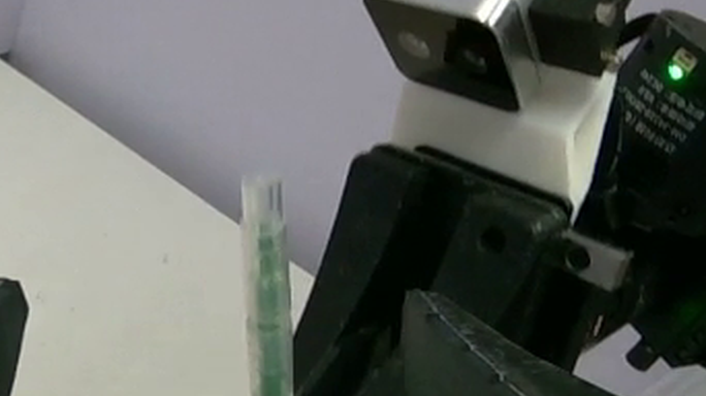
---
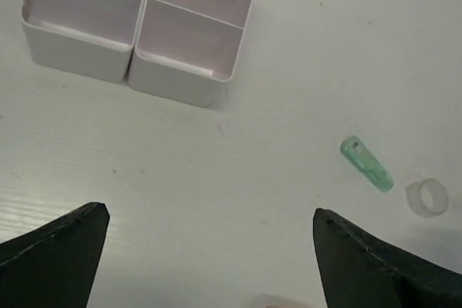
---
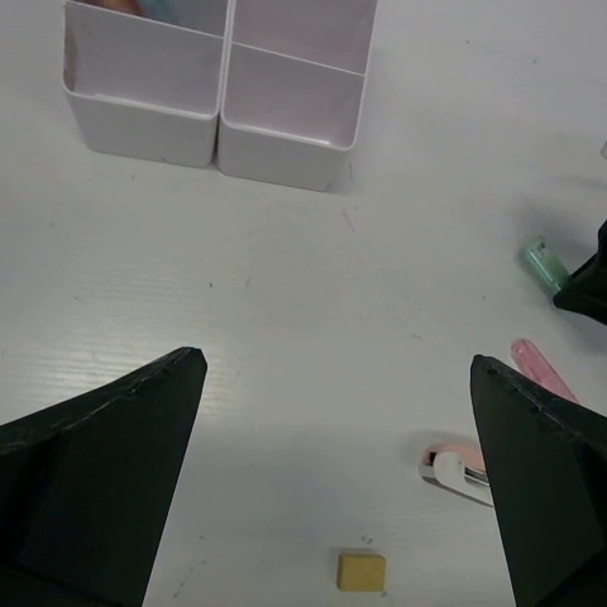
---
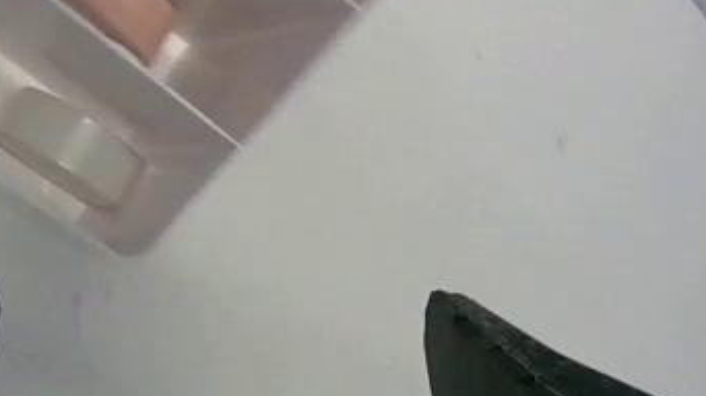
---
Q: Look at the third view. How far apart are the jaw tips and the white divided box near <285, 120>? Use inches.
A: 11.6 inches, roughly.
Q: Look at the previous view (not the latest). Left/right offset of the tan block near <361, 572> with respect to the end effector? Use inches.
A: Roughly 0.4 inches right for the tan block near <361, 572>.
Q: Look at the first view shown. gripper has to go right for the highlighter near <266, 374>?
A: Yes.
